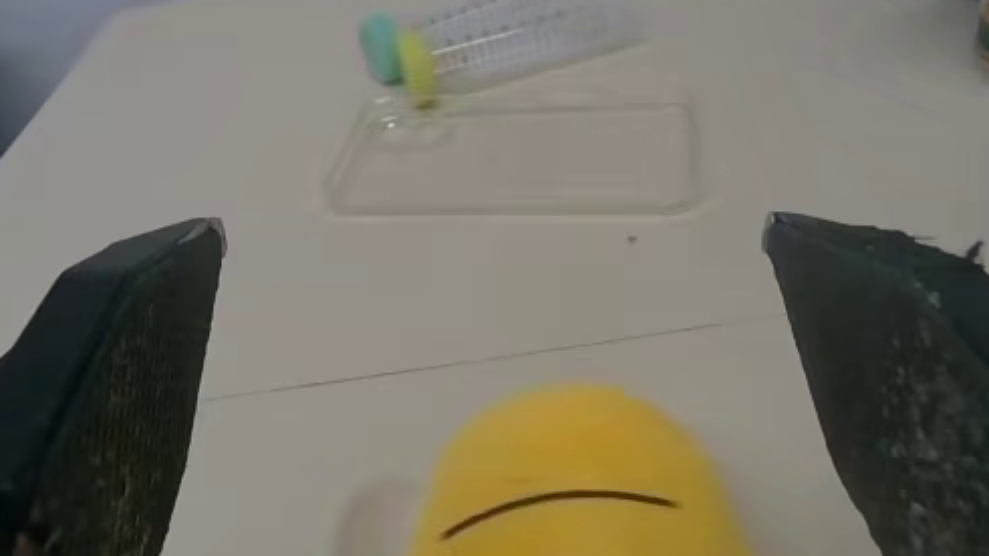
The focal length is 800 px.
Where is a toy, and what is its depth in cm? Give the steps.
Position in the image: (583, 518)
Edges: (419, 517), (738, 517)
Span in the image = 738 - 419 = 319 px
Physical span ~ 6.5 cm
Distance = focal length * physical span / span in the image = 800 * 6.5 / 319 = 16.3 cm
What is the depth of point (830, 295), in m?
0.086
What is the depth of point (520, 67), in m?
0.403
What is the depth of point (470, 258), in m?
0.300
